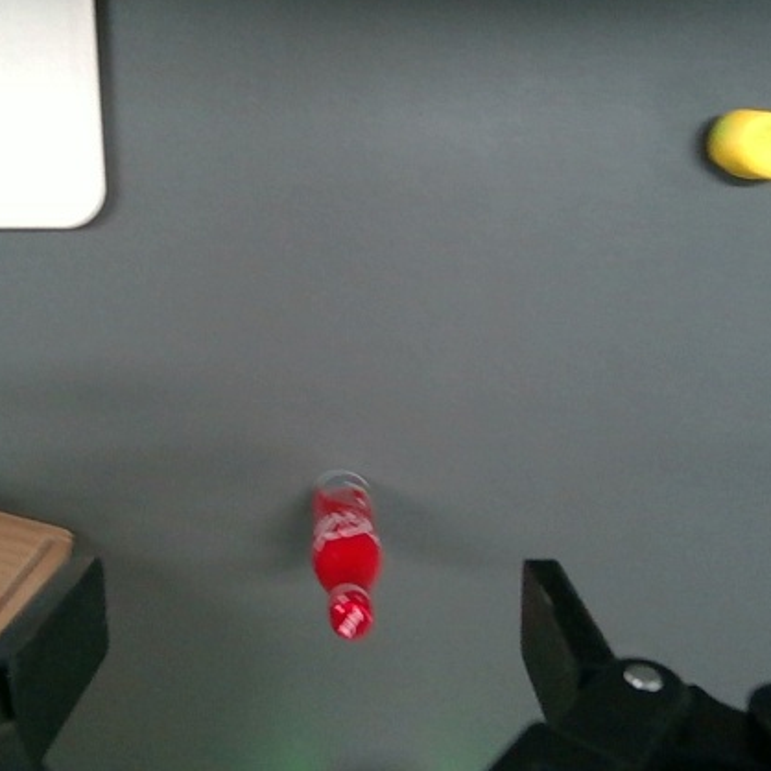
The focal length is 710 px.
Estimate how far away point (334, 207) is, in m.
0.594
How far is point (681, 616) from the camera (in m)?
0.691
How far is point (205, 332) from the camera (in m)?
0.609
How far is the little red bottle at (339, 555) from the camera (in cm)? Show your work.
Real span ≈ 5.1 cm
Endpoints: (312, 555), (380, 555)
Span in pixels = 380 - 312 = 68 px
Distance from the camera = focal length × real span / span in pixels = 710 × 5.1 / 68 = 53.2 cm
